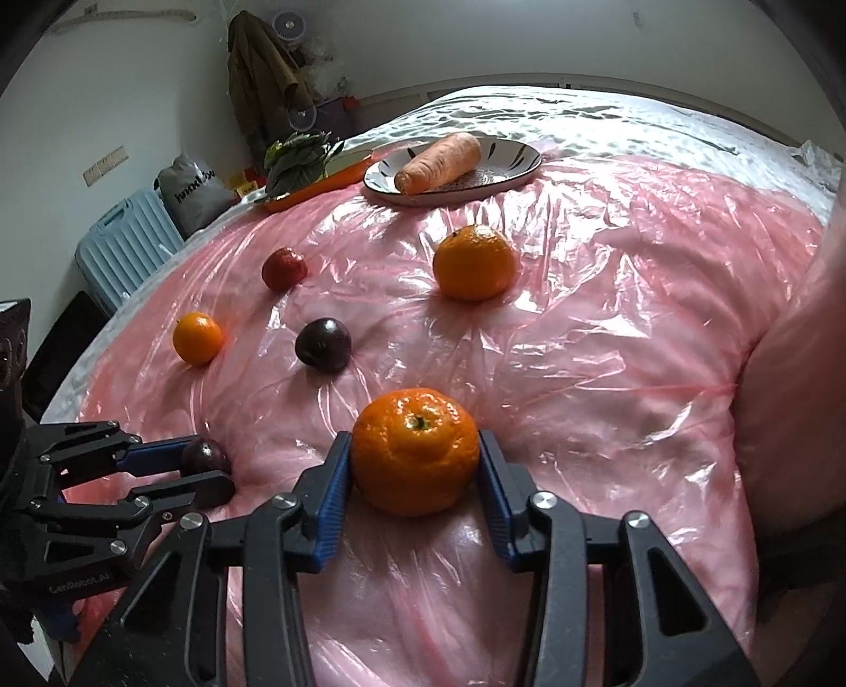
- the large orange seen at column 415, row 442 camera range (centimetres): 9.1
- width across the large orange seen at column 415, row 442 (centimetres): 4.1
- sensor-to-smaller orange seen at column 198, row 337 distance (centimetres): 18.7
